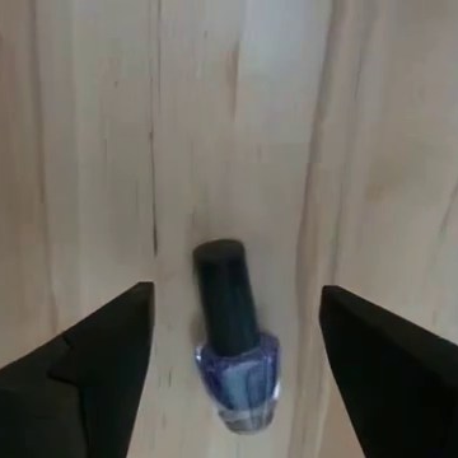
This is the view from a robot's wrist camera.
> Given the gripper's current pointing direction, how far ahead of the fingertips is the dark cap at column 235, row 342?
8mm.
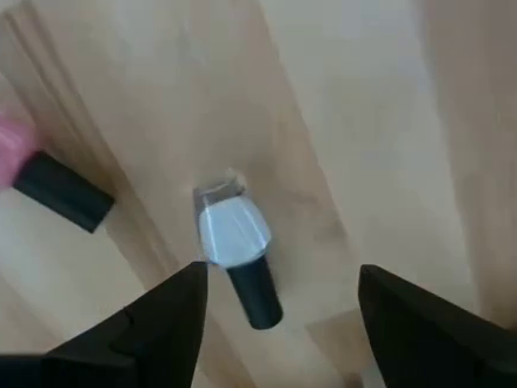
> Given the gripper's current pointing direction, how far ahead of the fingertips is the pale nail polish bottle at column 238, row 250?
25mm.
